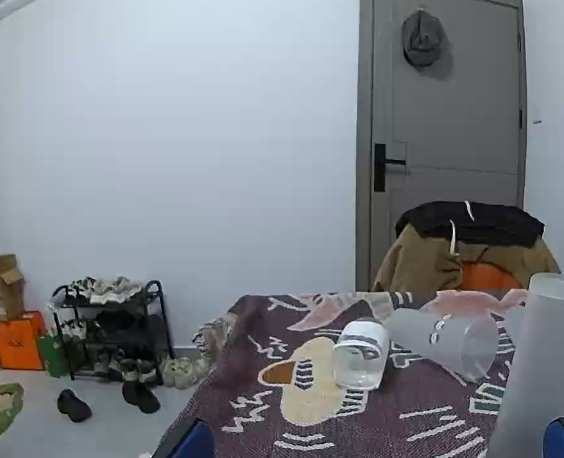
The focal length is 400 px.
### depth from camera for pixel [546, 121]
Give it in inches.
roughly 61 inches

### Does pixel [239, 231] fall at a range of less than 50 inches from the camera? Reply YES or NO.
NO

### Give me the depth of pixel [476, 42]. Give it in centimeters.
roughly 171 centimeters

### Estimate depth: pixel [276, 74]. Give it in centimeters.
roughly 185 centimeters

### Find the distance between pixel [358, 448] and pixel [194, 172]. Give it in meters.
roughly 1.78 meters

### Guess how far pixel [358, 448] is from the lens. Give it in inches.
roughly 13 inches

